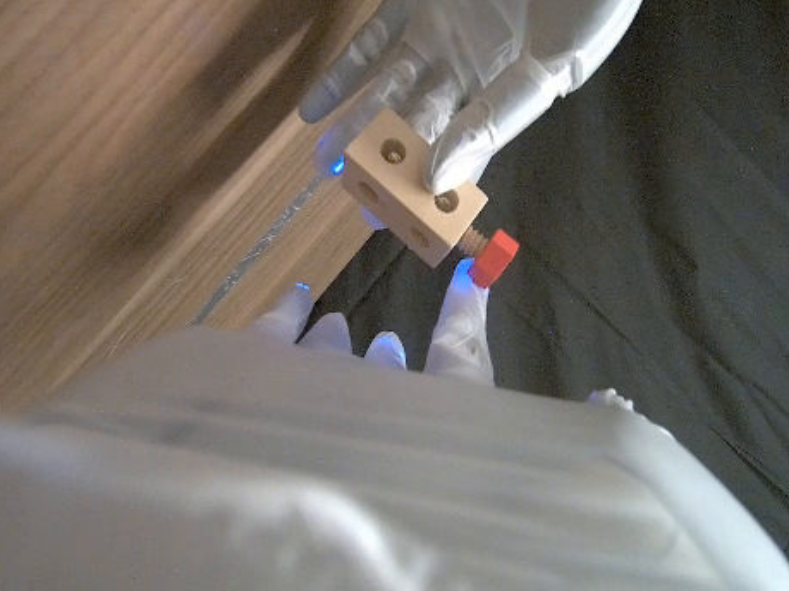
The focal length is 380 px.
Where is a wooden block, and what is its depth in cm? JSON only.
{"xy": [427, 219], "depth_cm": 16.5}
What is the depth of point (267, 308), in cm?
45.7
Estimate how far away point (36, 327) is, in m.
0.210
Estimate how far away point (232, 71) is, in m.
0.207
